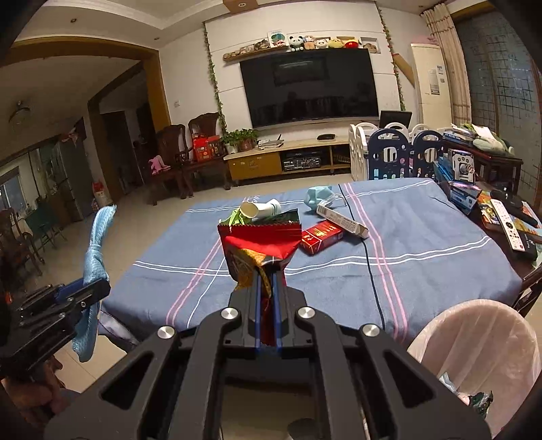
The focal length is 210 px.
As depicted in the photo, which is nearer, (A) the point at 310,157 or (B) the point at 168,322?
(B) the point at 168,322

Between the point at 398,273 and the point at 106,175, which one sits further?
the point at 106,175

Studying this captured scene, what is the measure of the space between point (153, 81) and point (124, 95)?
190.5 centimetres

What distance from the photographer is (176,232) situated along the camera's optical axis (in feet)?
1.963

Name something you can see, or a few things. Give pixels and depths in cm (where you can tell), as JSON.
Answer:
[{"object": "desk", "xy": [423, 257], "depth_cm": 30.3}, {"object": "bin", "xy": [474, 341]}]

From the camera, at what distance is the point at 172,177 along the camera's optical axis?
2.570 m

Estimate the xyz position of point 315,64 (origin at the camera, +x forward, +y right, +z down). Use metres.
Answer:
(2.020, 0.579, -1.931)

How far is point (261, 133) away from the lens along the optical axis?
261.2 centimetres

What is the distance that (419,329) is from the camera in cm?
19.8

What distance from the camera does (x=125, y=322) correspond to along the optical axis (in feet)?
1.075

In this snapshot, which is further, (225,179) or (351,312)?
(225,179)

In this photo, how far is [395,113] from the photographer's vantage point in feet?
6.623

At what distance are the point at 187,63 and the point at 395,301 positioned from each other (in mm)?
3445

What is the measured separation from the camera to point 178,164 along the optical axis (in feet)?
8.671

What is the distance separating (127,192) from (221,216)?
4.657 m

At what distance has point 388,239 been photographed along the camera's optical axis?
14.58 inches

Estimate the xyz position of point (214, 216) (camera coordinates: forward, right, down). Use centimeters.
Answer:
(64.5, -17.0, -1.0)

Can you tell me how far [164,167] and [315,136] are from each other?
222.7 centimetres
